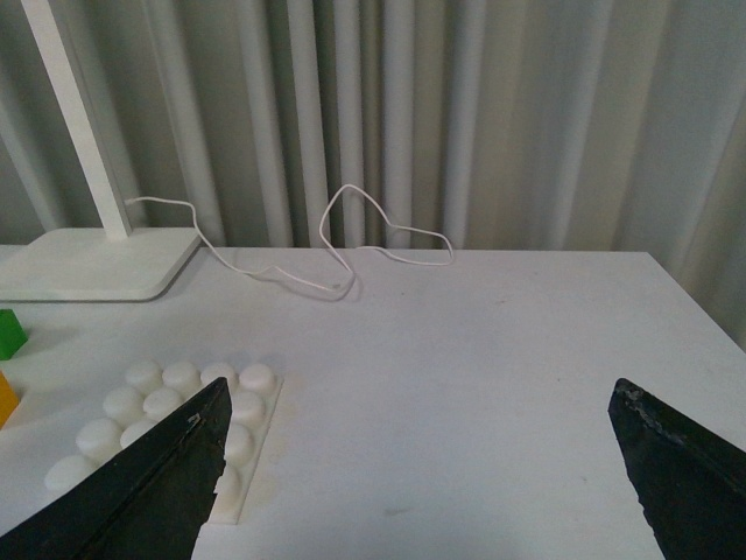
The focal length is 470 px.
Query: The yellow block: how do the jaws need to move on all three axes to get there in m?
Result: Left 0.293 m, down 0.188 m, forward 0.188 m.
